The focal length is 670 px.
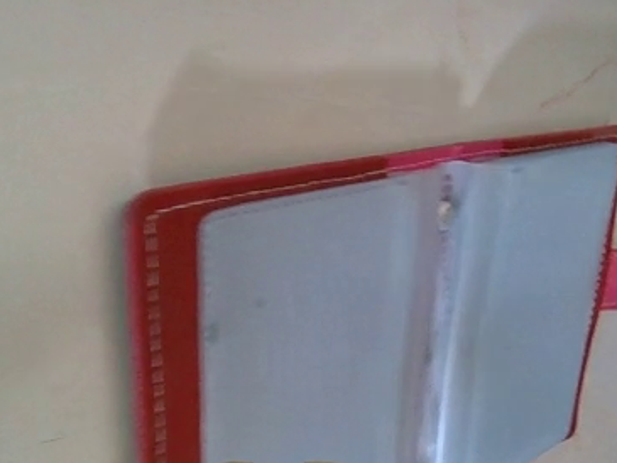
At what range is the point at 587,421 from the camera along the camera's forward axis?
0.25 meters

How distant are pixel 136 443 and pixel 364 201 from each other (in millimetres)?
63

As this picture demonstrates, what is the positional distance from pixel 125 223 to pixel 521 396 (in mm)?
132

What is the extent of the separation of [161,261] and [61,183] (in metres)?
0.02

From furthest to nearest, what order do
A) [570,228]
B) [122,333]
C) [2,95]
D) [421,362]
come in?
1. [570,228]
2. [421,362]
3. [122,333]
4. [2,95]

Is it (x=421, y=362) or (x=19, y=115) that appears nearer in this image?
(x=19, y=115)

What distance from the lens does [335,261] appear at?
0.424 ft

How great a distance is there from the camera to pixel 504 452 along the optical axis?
192 millimetres

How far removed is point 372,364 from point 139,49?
81 mm

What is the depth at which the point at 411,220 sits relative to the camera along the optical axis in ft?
0.46

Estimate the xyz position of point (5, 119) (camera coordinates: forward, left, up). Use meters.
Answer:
(0.092, 0.043, 0.016)

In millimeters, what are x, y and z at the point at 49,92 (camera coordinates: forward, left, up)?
(95, 38, 20)

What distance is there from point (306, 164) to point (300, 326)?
31mm

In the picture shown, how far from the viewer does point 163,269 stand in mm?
107

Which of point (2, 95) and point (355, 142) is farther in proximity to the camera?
point (355, 142)

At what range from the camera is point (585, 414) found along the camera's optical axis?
24.4 centimetres

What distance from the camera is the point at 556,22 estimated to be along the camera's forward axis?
17.1 centimetres

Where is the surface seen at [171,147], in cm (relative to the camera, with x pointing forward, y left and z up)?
(11.0, 2.3, 1.4)

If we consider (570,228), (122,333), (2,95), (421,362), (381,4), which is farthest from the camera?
(570,228)

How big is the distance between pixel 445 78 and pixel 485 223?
0.04m

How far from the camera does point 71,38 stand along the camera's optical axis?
95 millimetres

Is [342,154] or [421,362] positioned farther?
[421,362]

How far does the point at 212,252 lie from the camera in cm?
11.1
